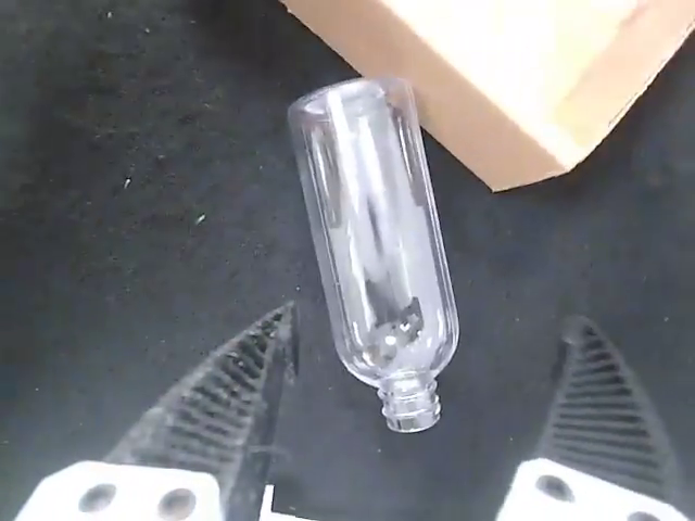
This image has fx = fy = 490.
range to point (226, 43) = 17.7 cm
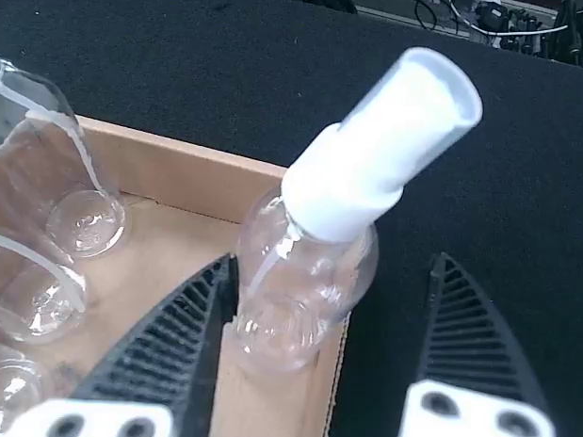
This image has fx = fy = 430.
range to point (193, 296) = 10.3 cm
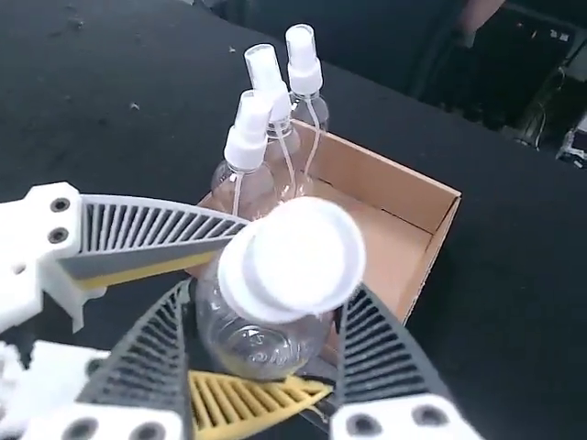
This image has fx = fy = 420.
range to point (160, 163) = 36.8 cm
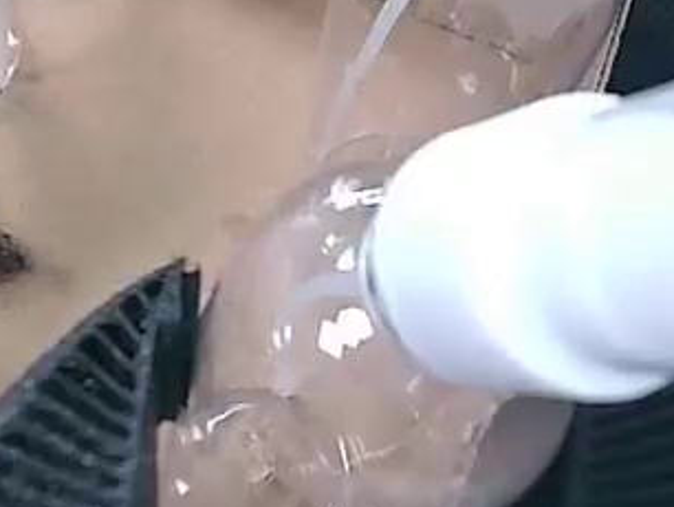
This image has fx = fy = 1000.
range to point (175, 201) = 20.4 cm
